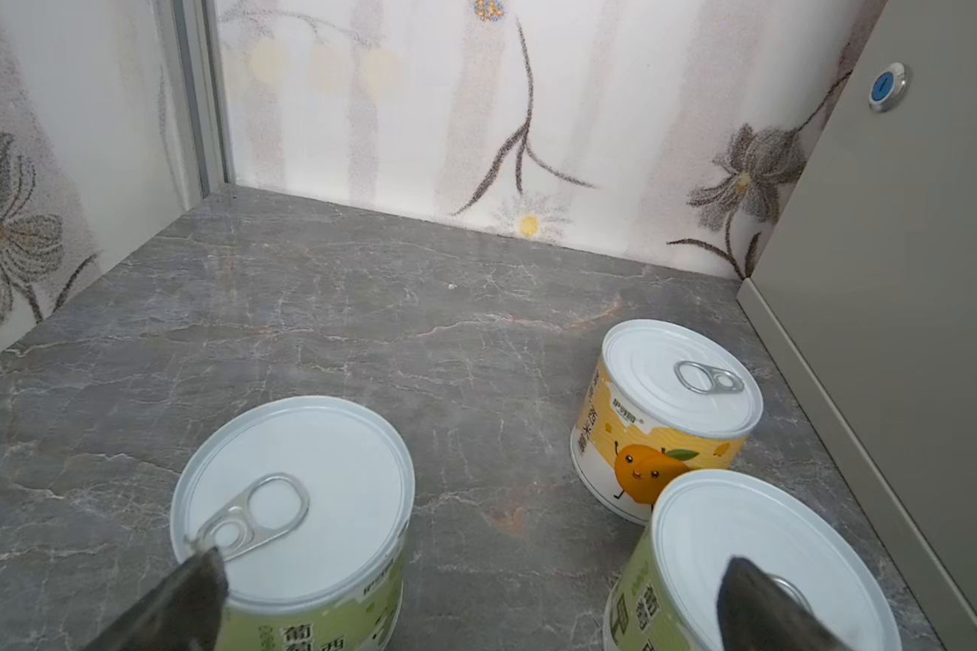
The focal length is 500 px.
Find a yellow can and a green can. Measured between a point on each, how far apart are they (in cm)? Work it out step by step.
Yellow can: at (671, 412), depth ~ 21.8 cm
Green can: at (721, 514), depth ~ 17.7 cm
Gap in the image plane ~ 2.5 cm
Depth gap = 21.8 - 17.7 = 4.1 cm
Total distance = sqrt(gap in the image plane**2 + depth gap**2) = sqrt(2.5**2 + 4.1**2) = 4.8 cm
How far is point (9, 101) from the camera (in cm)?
30.1
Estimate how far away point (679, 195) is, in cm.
47.4
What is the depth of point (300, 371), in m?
0.290
